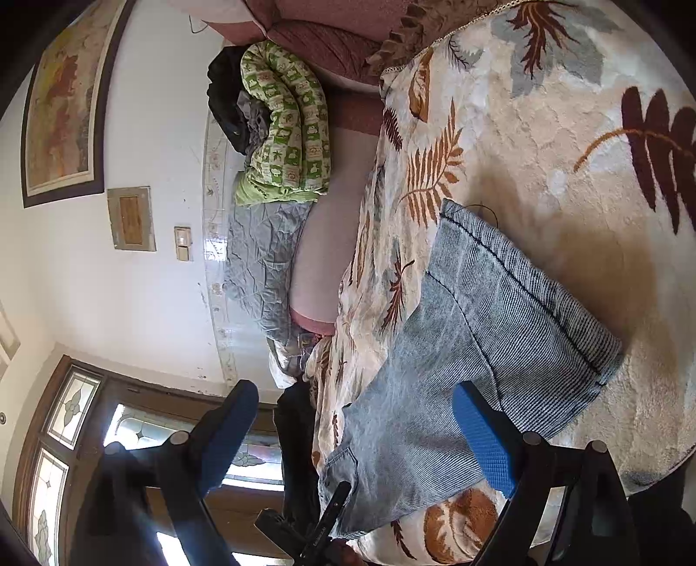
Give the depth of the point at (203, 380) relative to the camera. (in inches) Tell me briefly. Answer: The point at (203, 380) sits 62.5 inches from the camera.
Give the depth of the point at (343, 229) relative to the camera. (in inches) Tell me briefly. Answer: The point at (343, 229) sits 28.7 inches from the camera.
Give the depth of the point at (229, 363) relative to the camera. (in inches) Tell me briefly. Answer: The point at (229, 363) sits 59.2 inches from the camera.
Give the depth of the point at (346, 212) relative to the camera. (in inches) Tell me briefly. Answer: The point at (346, 212) sits 27.5 inches from the camera.
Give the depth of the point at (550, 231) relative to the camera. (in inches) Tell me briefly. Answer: The point at (550, 231) sits 4.3 inches from the camera.
